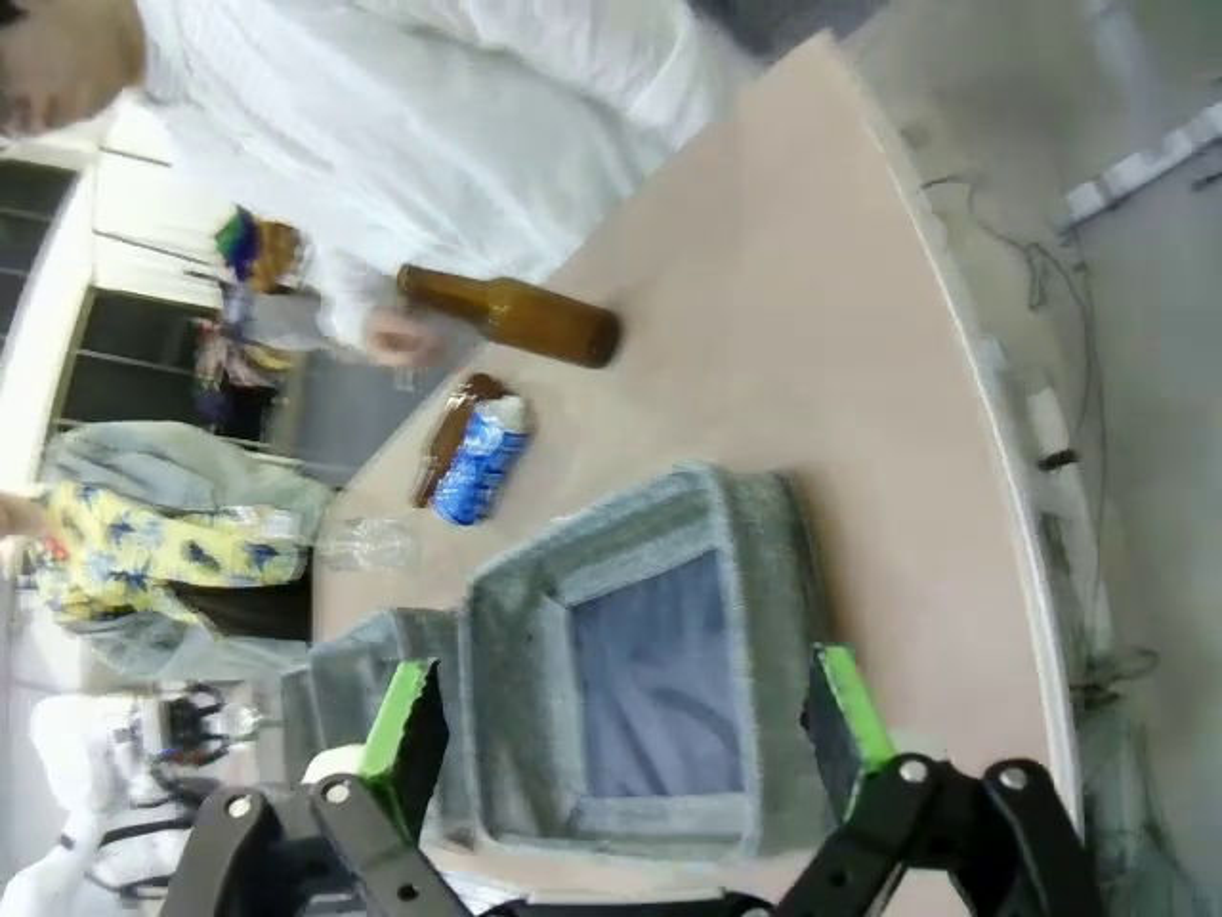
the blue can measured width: 5 cm
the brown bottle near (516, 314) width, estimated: 5 cm
